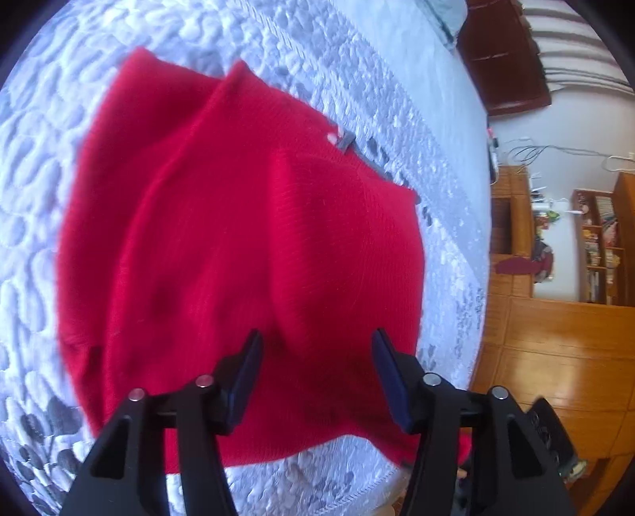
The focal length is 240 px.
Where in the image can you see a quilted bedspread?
[35,166]

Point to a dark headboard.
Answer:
(504, 51)

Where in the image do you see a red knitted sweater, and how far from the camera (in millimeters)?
(246, 246), 140 millimeters

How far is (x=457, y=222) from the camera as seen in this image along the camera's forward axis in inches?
18.58

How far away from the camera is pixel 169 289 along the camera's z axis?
113mm

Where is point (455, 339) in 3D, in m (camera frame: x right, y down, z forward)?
(0.326, 0.164, 0.488)

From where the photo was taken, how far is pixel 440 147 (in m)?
0.416

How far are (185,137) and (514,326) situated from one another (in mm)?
1831

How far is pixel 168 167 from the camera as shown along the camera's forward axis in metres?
0.108

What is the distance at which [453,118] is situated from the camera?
0.503 metres

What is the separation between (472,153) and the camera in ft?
2.072

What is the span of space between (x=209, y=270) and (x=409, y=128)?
37.6 centimetres

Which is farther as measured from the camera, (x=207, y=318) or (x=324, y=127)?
(x=324, y=127)

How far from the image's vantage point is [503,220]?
1447 mm

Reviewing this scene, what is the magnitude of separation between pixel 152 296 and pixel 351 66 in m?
0.325

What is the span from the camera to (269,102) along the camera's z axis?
0.148m

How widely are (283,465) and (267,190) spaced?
24.8cm

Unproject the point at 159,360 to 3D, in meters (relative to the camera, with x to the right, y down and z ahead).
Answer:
(-0.085, 0.049, 0.105)

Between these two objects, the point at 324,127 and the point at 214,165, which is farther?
the point at 324,127

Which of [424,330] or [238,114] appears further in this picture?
[424,330]
